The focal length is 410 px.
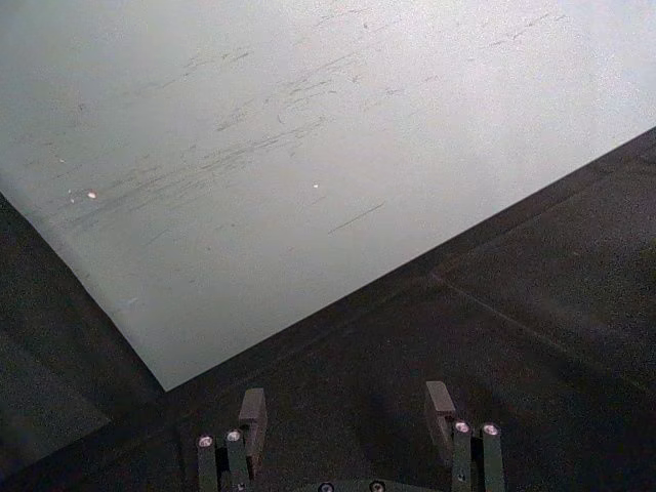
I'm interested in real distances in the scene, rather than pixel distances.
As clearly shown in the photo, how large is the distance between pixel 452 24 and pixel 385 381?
2.136ft

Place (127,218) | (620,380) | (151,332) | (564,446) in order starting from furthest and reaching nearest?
1. (151,332)
2. (127,218)
3. (620,380)
4. (564,446)

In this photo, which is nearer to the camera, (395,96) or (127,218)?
(127,218)

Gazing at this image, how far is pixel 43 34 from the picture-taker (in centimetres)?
52.3

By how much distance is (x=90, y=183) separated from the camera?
23.39 inches

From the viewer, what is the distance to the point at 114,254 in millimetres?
634

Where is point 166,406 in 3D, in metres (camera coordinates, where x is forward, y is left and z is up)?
(0.397, 0.161, -0.165)

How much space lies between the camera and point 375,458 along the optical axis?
0.267 m

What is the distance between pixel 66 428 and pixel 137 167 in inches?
15.19

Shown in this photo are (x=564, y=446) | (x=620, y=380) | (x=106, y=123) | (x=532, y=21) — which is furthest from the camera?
(x=532, y=21)

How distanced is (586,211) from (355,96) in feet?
1.345

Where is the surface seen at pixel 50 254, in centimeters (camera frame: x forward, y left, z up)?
(56.7, 39.5, -2.1)

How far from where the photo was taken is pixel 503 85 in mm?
780

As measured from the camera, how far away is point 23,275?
0.539 metres

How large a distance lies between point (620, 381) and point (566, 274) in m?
0.115

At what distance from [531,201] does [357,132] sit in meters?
0.332

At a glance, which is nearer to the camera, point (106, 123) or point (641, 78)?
point (106, 123)

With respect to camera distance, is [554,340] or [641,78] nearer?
[554,340]

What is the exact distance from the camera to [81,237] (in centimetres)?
61.1

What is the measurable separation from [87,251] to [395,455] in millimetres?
562

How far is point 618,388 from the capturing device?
0.257m

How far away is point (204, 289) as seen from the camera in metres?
0.699

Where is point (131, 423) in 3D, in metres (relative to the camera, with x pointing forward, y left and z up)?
(0.394, 0.195, -0.181)
